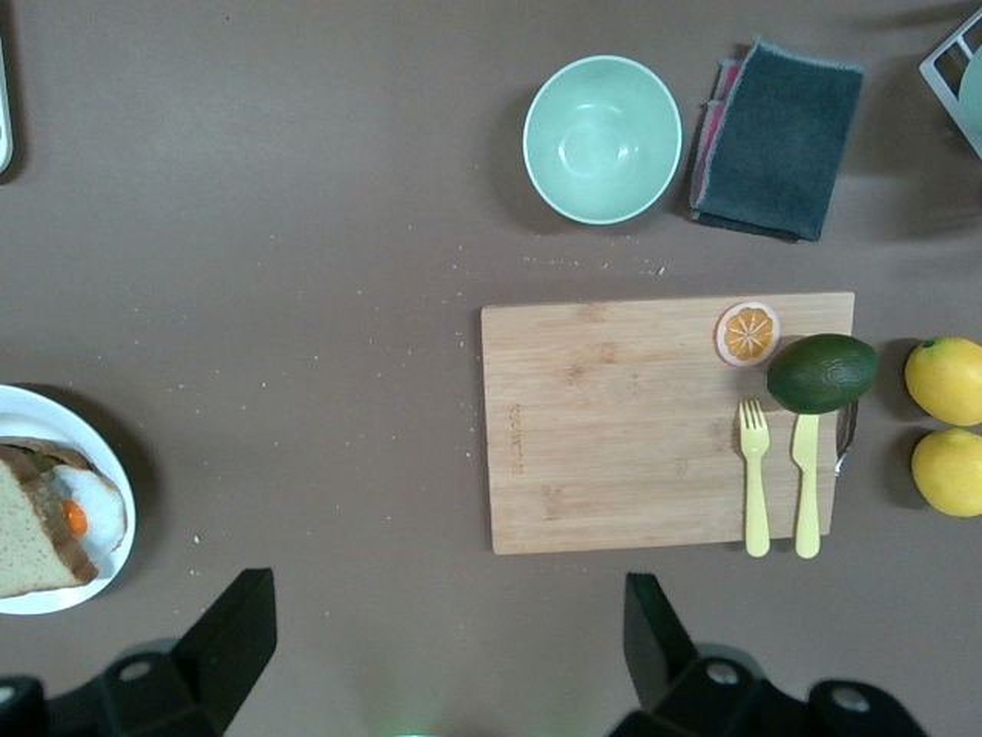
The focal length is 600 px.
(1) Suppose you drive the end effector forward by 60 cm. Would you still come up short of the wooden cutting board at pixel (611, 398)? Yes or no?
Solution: no
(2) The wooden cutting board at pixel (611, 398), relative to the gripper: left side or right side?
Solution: Confirmed: right.
